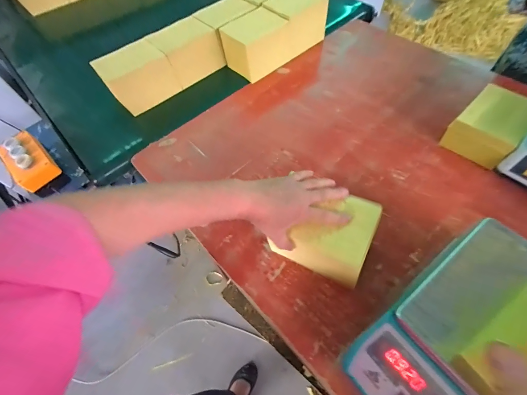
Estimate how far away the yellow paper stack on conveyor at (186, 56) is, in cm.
79.4
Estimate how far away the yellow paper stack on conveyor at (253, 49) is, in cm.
78.8
